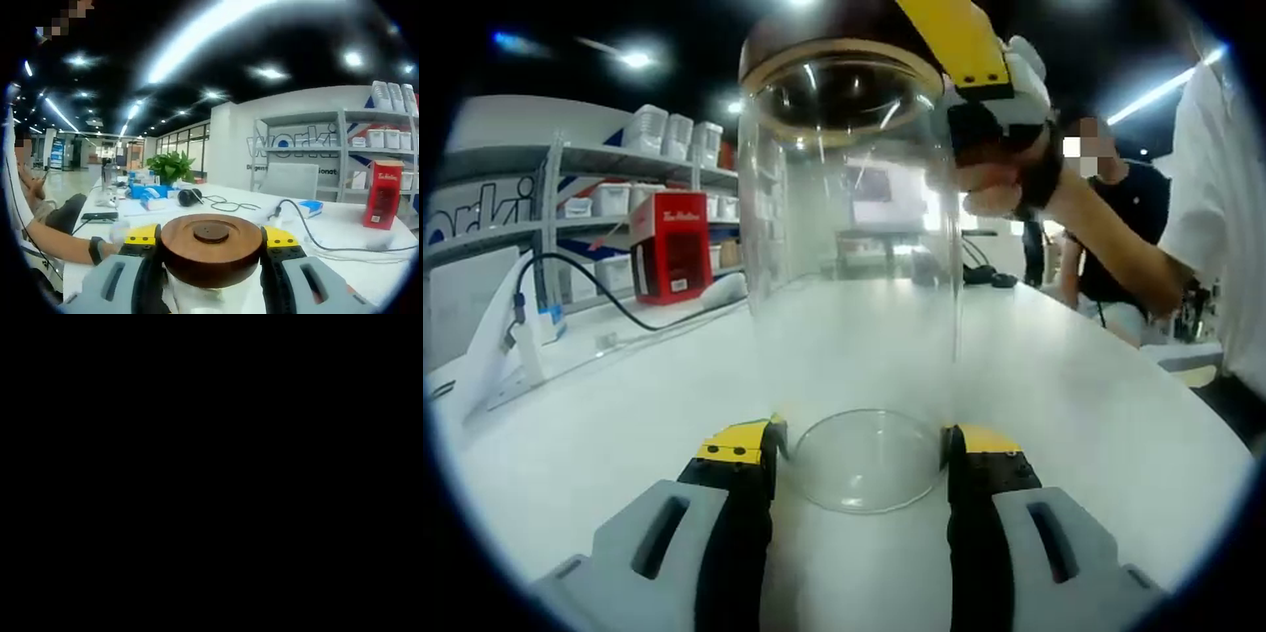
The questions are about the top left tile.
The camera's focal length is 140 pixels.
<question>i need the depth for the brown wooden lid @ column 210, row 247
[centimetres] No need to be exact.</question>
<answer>Approximately 7 cm</answer>
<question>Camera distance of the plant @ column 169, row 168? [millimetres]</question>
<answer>Approximately 843 mm</answer>
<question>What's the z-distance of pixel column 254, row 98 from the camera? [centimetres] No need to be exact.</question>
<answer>Approximately 306 cm</answer>
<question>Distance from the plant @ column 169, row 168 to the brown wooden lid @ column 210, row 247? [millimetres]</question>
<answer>Approximately 824 mm</answer>
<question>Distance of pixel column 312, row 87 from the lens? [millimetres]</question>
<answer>Approximately 2040 mm</answer>
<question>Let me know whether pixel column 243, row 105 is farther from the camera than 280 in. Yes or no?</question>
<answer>No</answer>
